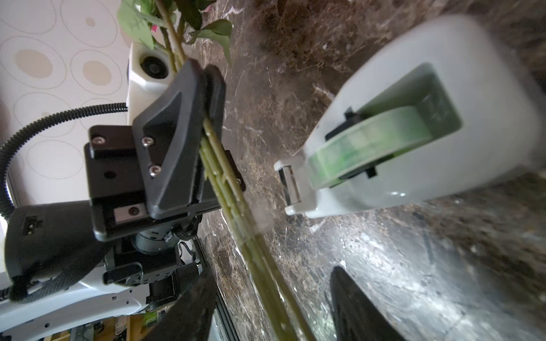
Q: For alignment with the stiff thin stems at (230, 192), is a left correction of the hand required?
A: yep
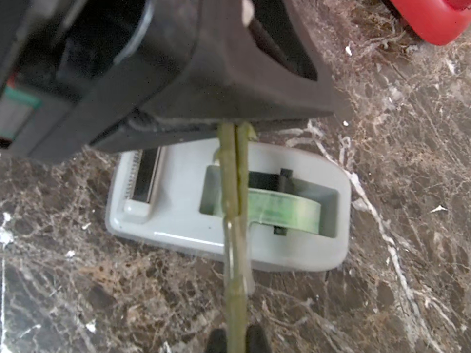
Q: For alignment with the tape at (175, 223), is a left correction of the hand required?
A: yep
